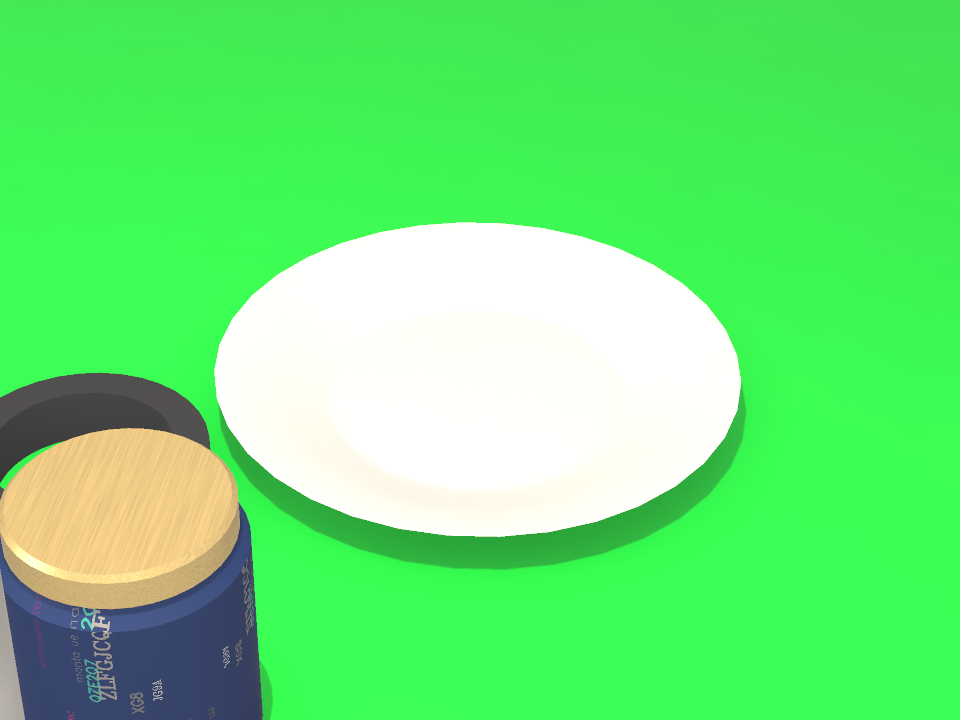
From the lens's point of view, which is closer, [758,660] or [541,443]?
[758,660]

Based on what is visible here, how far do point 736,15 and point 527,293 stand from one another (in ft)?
1.105

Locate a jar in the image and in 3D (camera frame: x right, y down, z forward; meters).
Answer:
(130,582), at (-0.112, 0.071, 0.647)

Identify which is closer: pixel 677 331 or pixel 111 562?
pixel 111 562

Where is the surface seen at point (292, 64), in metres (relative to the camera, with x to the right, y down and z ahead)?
(-0.107, -0.169, 1.157)

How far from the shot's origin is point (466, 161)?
107.3 cm

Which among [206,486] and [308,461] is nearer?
[206,486]

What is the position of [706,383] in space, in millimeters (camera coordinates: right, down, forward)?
(100, 10, 891)

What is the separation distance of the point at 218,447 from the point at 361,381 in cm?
7.4

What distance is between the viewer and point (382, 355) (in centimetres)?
92.5

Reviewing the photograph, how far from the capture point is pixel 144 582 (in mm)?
649

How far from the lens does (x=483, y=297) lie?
0.960m

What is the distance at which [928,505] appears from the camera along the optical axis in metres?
0.853

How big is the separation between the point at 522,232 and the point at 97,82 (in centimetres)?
29.7

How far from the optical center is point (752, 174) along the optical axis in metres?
1.068

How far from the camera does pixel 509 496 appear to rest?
0.842 meters

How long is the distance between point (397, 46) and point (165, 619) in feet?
1.921

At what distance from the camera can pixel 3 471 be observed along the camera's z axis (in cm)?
85.5
